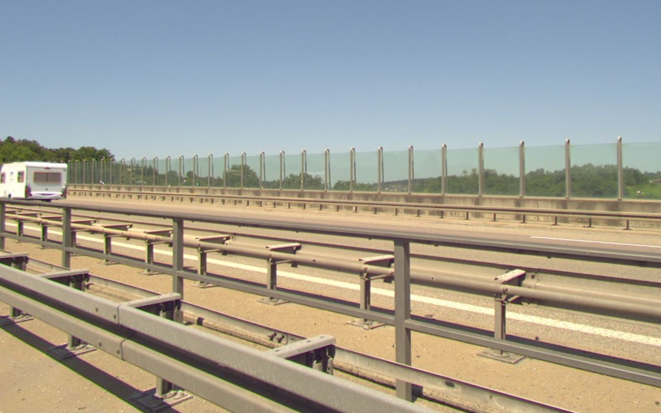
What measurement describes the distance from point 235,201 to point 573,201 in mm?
21254

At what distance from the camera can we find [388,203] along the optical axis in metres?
26.6

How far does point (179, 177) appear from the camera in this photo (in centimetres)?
4165

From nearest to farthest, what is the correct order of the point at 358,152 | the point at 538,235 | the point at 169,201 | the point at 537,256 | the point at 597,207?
the point at 537,256 → the point at 538,235 → the point at 597,207 → the point at 358,152 → the point at 169,201

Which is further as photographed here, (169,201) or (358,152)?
(169,201)

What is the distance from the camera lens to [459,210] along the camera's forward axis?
24099mm

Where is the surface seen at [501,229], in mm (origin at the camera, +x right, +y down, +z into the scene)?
(6888, 888, 21055)

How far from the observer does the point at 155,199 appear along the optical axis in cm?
4263

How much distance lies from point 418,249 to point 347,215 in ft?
51.0

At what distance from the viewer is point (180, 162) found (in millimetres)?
41741

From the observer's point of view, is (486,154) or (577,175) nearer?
(577,175)

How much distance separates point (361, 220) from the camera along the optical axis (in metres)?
25.1

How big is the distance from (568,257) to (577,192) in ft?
38.2

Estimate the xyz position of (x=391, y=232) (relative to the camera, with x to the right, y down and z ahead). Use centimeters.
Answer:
(205, 86, 1773)

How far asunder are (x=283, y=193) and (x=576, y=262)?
80.1ft

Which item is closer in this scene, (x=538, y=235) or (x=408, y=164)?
(x=538, y=235)

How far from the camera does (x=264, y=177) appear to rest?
3519 centimetres

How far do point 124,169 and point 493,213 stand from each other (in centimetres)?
3698

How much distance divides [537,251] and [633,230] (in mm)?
9174

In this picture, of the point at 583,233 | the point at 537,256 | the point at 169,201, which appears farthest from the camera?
the point at 169,201

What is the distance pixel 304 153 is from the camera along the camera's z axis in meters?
32.4

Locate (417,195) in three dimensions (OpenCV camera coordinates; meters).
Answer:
(4.51, -0.55, 27.07)

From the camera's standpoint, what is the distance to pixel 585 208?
848 inches
